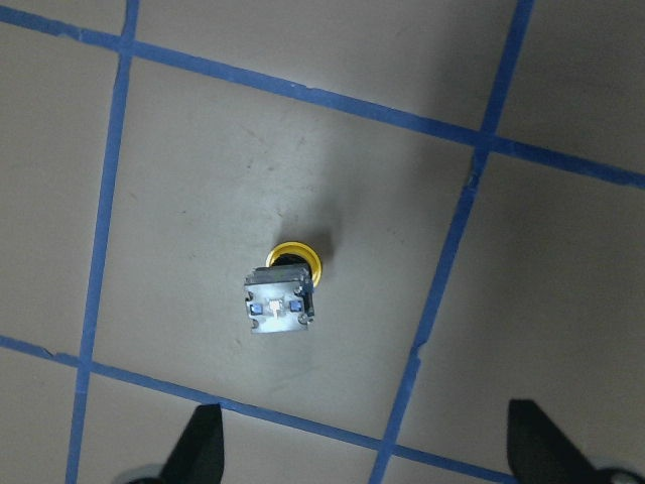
1. How far are the surface at (600, 71) and the surface at (529, 386) from each other?
219 millimeters
2. From where this photo was taken, how far away is the surface at (304, 234)?
Its depth is about 326 millimeters.
3. Would you say the surface at (387, 354) or the surface at (257, 57) is farther from the camera?
The surface at (387, 354) sits farther back.
4. What depth does the camera see the surface at (529, 386) at?
Maybe 345 millimeters.
5. What's the distance from my viewpoint to the surface at (5, 217)?
It's 336 millimeters away.
6. Estimate how far from the lens the surface at (430, 185) is.
The camera is 312 millimeters from the surface at (430, 185).
